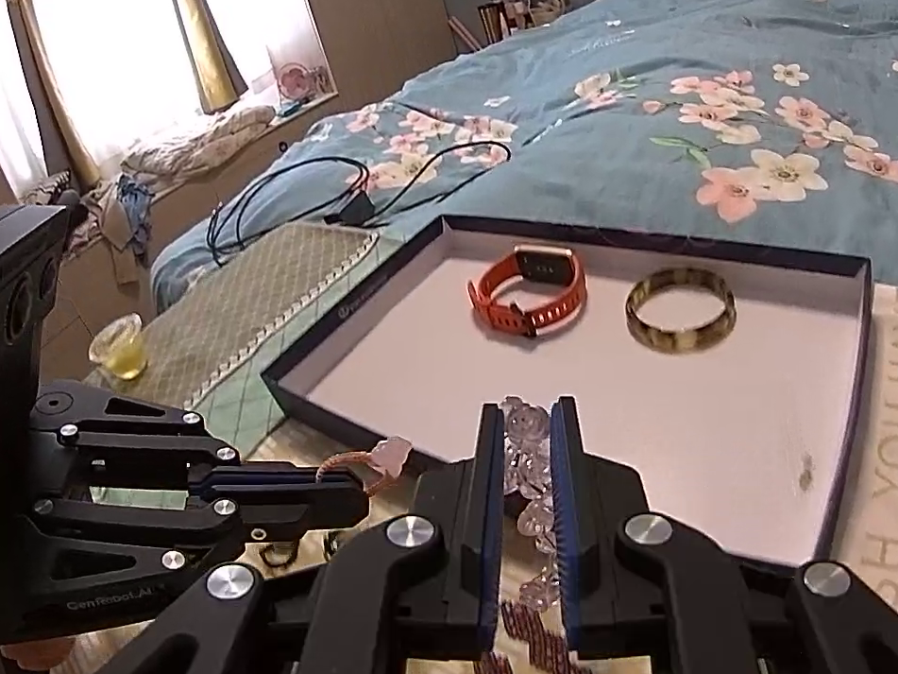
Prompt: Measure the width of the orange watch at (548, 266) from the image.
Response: 6.8 cm

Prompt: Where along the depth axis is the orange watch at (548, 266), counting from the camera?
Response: 36.5 cm

